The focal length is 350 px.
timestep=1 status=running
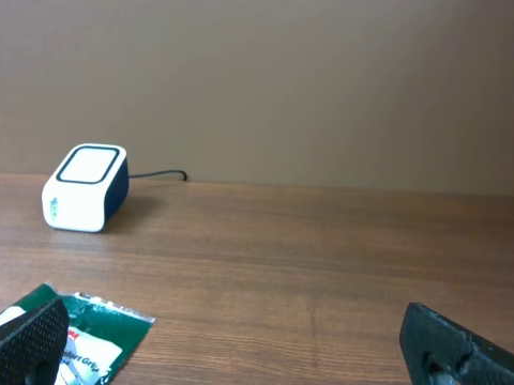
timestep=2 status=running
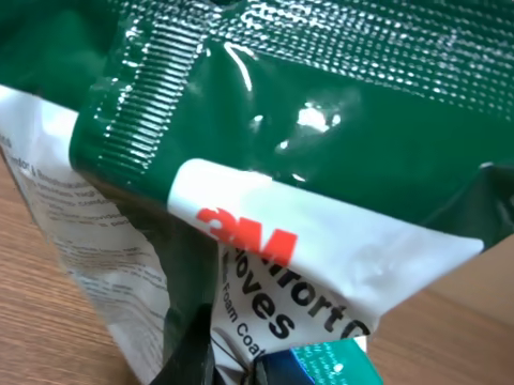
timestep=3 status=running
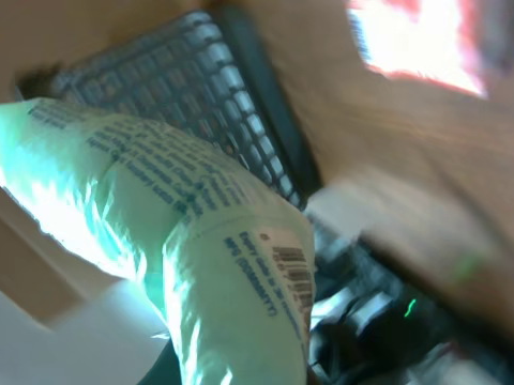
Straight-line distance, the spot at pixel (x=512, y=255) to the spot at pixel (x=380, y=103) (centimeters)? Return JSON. {"result_cm": 14.2}
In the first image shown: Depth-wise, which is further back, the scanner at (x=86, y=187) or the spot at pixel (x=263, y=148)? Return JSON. {"result": "spot at pixel (x=263, y=148)"}
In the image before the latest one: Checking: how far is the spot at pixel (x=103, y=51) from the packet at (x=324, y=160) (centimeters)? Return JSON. {"result_cm": 4.6}
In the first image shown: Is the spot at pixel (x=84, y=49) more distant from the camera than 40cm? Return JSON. {"result": true}
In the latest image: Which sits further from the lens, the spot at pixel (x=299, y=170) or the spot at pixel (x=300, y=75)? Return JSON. {"result": "spot at pixel (x=299, y=170)"}
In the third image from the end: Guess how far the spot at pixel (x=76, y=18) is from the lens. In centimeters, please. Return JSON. {"result_cm": 51.4}
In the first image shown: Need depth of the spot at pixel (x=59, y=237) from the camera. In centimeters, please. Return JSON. {"result_cm": 44.5}
